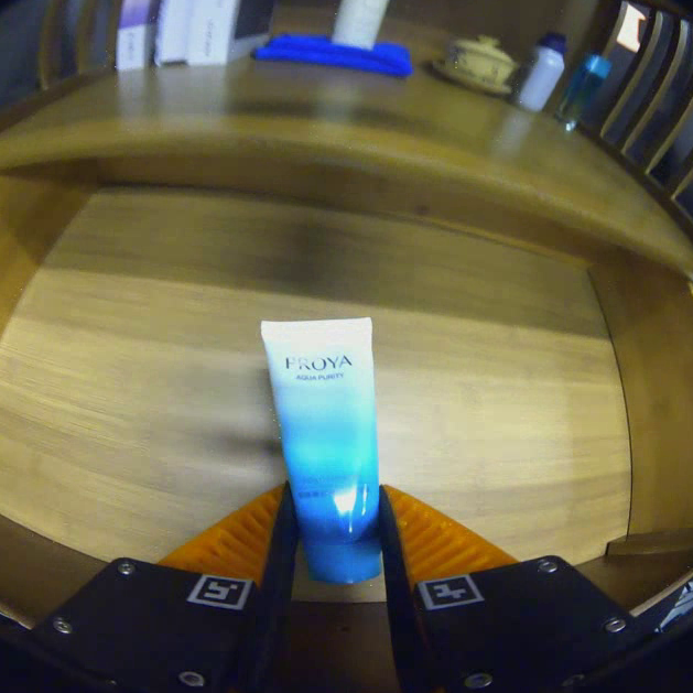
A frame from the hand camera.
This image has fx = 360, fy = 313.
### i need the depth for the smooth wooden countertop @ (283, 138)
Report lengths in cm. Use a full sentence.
Judging by eye, the smooth wooden countertop @ (283, 138) is 12.8 cm from the camera.

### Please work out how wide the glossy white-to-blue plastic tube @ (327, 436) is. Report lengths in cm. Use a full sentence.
Measured across, the glossy white-to-blue plastic tube @ (327, 436) comes to 3.2 cm.

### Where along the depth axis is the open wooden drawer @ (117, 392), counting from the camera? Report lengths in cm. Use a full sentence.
From the lens, the open wooden drawer @ (117, 392) is about 17.4 cm away.

